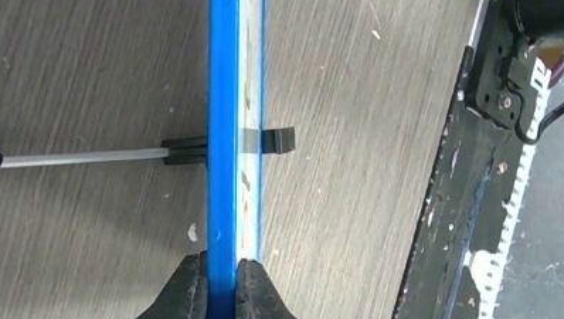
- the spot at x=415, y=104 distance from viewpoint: 45.1 centimeters
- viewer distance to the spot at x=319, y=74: 38.6 centimeters
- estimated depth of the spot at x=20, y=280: 27.0 centimeters
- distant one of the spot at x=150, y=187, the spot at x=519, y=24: the spot at x=519, y=24
